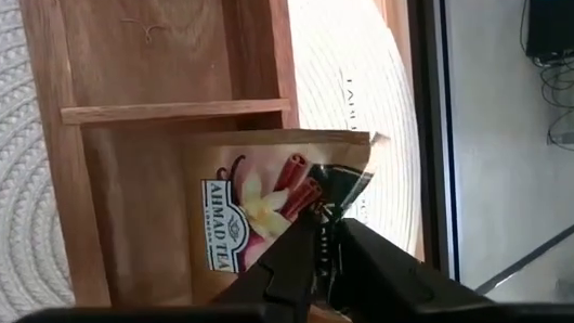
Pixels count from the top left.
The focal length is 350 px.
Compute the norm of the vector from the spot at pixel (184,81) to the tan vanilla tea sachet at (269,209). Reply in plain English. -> Between the spot at pixel (184,81) and the tan vanilla tea sachet at (269,209), the distance is 72 mm.
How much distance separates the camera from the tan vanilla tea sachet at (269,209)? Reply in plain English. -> The tan vanilla tea sachet at (269,209) has a depth from the camera of 112 mm.
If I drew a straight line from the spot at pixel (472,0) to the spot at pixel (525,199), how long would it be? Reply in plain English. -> From the spot at pixel (472,0) to the spot at pixel (525,199) it is 1195 mm.
